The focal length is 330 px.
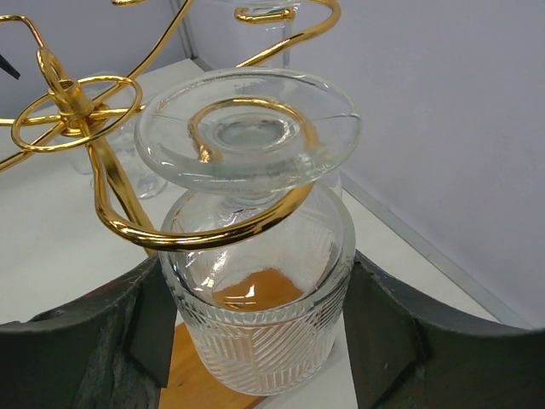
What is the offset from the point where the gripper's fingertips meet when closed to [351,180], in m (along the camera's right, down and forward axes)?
(0.135, -0.065, 0.406)

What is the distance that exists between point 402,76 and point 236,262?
0.364 m

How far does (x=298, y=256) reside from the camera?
0.361 feet

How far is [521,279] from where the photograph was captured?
0.367 meters

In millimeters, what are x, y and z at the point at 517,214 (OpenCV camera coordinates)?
(252, 7, 339)

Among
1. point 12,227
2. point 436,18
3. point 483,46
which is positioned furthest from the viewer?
point 12,227

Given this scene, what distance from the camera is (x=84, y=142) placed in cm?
15.2

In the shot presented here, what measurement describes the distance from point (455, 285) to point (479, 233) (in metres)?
0.070

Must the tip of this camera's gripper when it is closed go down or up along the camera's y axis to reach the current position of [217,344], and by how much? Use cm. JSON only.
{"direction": "down", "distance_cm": 2.8}

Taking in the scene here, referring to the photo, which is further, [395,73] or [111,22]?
[111,22]

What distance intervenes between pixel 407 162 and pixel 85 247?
48.6 cm

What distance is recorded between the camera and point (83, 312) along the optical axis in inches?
3.02

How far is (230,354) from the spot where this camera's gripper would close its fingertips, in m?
0.046

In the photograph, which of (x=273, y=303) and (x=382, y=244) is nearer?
(x=273, y=303)

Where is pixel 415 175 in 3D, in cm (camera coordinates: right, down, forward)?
(18.9, -4.3, 44.0)

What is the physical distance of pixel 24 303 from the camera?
45.1 centimetres

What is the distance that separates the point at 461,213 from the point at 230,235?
15.37 inches

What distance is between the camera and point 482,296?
0.399m

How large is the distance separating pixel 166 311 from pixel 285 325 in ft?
0.131

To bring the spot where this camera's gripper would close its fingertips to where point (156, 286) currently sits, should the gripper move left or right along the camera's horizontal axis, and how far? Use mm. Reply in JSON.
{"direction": "left", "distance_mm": 33}

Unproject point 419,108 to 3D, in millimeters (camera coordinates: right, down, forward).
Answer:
(171, -115, 386)

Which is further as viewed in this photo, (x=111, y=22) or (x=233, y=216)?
(x=111, y=22)

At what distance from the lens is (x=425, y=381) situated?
0.213ft

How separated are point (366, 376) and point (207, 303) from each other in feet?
0.177

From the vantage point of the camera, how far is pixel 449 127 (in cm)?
36.3

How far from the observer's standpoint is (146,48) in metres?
0.923

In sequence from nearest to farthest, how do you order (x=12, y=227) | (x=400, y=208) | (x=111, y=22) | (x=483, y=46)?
(x=483, y=46), (x=400, y=208), (x=12, y=227), (x=111, y=22)
